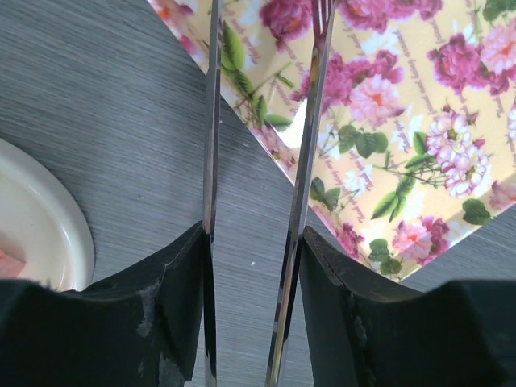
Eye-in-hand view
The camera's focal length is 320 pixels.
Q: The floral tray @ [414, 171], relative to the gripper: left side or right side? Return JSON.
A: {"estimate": "right"}
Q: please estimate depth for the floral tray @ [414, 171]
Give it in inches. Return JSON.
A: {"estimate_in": 8.8}
